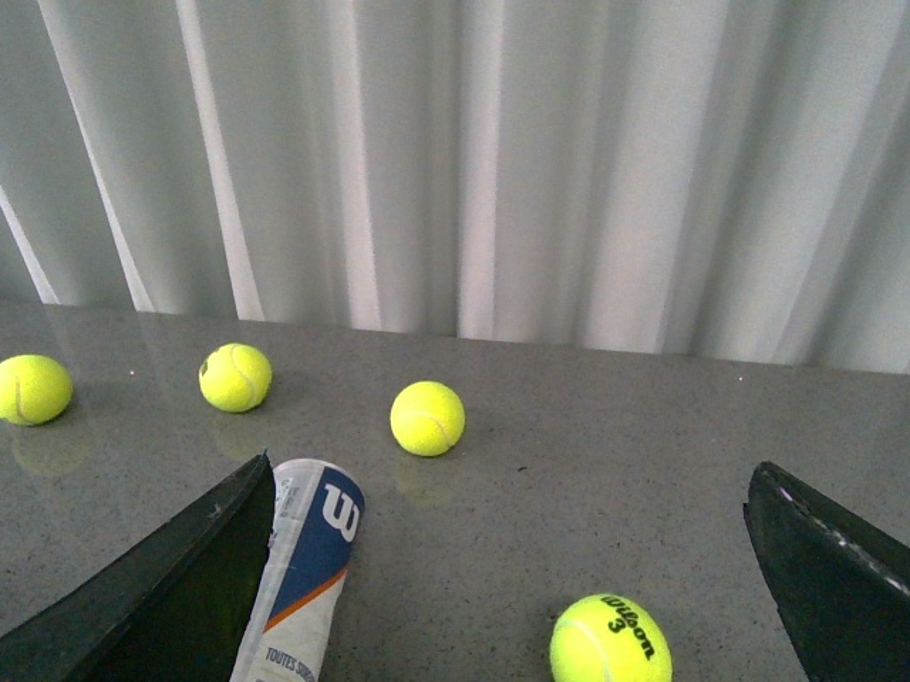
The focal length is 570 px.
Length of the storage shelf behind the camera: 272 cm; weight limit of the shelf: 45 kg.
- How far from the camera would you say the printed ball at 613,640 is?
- 308 mm
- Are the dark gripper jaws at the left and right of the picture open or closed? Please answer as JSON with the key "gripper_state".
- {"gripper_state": "open"}
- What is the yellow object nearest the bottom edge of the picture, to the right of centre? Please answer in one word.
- Ball
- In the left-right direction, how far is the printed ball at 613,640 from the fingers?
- 78 mm right
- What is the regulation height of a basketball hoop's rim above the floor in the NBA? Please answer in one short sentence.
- The rim of an NBA basketball hoop is 10 feet, or about 3.05 metres, above the floor.
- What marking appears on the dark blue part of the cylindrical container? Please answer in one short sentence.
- A white letter W appears on the dark blue part of the container.
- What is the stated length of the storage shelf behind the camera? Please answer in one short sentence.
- The stated length of the storage shelf is 272 cm.
